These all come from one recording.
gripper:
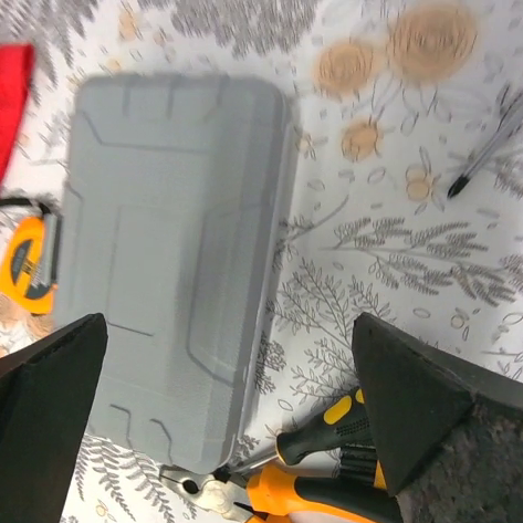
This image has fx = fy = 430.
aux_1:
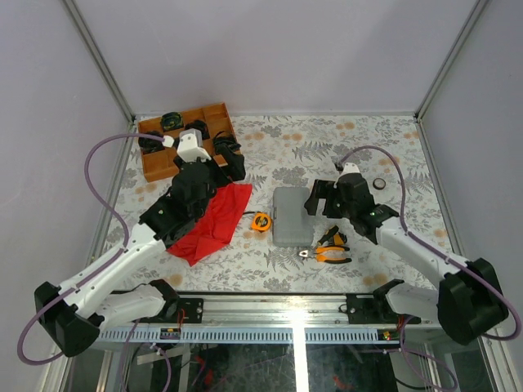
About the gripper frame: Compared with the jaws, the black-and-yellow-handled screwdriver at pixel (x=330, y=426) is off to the right.
